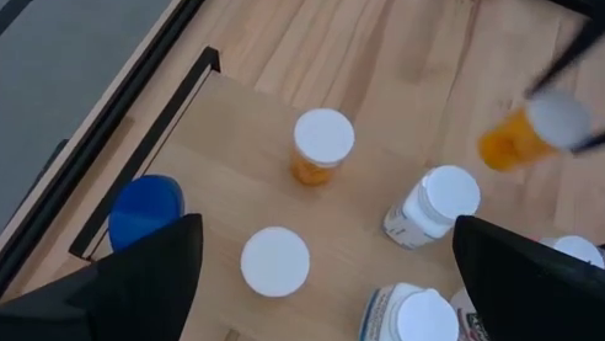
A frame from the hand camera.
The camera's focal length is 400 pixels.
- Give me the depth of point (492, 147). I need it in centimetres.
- 32 cm
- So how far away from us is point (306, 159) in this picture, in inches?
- 12 in
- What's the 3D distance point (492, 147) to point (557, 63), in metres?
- 0.08 m
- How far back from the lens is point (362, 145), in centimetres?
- 37 cm
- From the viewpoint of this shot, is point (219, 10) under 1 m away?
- yes
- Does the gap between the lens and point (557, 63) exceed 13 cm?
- yes
